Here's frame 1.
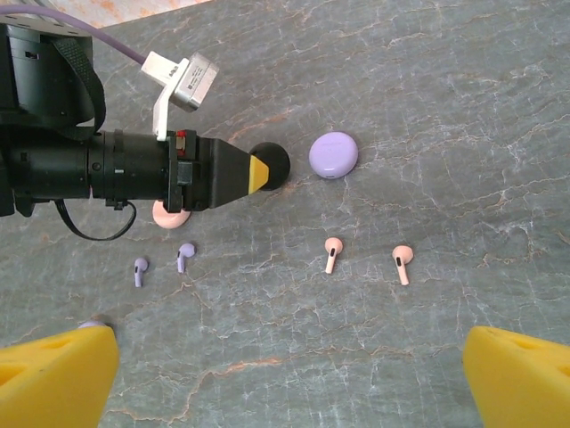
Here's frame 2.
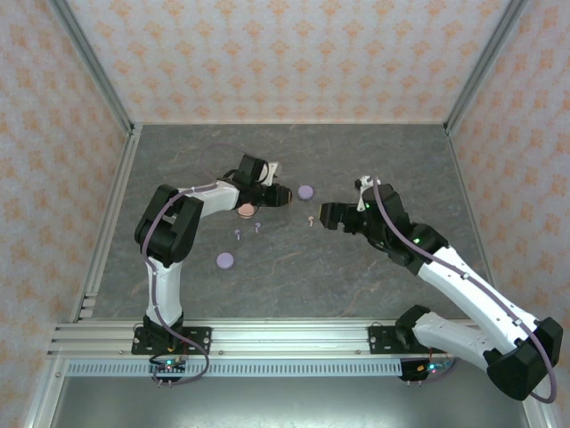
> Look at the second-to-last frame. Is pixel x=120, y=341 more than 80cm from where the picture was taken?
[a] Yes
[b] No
[b] No
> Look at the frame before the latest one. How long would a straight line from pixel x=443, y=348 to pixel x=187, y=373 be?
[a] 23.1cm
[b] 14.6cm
[a] 23.1cm
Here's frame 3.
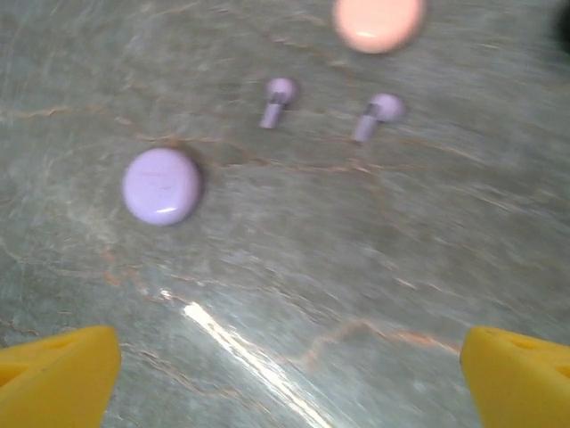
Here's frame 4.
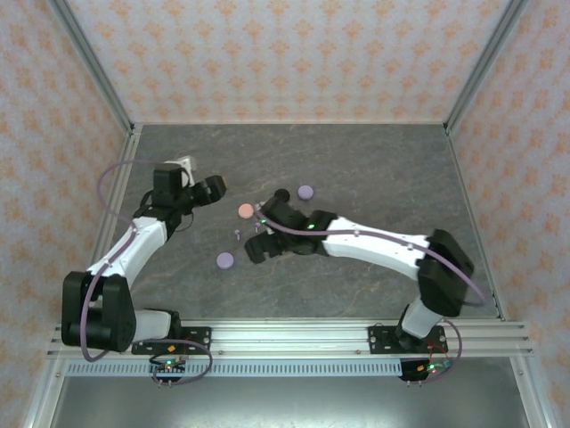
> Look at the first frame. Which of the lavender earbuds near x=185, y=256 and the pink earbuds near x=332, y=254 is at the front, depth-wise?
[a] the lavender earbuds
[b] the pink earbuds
[b] the pink earbuds
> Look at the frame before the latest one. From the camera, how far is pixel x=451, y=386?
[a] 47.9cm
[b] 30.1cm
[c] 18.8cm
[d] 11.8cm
[c] 18.8cm
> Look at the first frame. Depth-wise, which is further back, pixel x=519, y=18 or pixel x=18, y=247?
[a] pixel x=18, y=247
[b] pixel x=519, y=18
[a] pixel x=18, y=247
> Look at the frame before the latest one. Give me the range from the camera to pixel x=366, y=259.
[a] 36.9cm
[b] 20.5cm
[b] 20.5cm
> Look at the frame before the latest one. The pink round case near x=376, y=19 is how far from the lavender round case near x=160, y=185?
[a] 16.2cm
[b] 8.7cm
[a] 16.2cm
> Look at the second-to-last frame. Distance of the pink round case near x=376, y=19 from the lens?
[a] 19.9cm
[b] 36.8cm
[a] 19.9cm
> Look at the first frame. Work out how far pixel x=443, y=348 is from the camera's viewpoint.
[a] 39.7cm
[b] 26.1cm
[b] 26.1cm
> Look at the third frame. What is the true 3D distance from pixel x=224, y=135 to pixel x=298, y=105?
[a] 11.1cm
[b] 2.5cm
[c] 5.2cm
[c] 5.2cm
